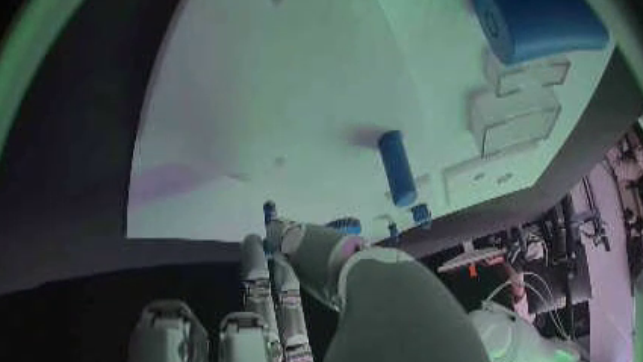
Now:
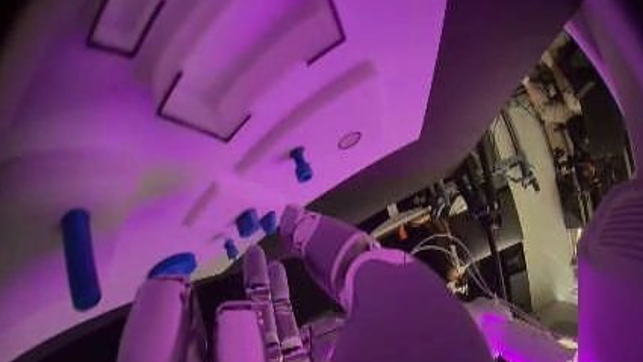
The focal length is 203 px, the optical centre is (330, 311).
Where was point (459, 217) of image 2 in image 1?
[534, 263]
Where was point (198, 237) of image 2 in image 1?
[379, 209]
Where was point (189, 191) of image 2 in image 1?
[417, 169]
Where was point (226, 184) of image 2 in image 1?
[433, 176]
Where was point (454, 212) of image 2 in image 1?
[529, 258]
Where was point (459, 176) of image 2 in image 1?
[544, 221]
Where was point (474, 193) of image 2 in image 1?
[555, 239]
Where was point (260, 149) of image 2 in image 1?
[467, 164]
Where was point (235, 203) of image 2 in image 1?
[423, 194]
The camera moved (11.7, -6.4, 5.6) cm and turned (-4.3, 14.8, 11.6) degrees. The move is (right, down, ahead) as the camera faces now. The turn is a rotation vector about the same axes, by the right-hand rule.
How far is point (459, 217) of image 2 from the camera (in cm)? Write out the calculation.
Same point in image 1: (534, 263)
Lens distortion: too large to triangulate
Depth ≈ 119.8 cm
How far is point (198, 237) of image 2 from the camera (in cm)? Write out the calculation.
Same point in image 1: (379, 209)
Lens distortion: too large to triangulate
Depth ≈ 18.4 cm
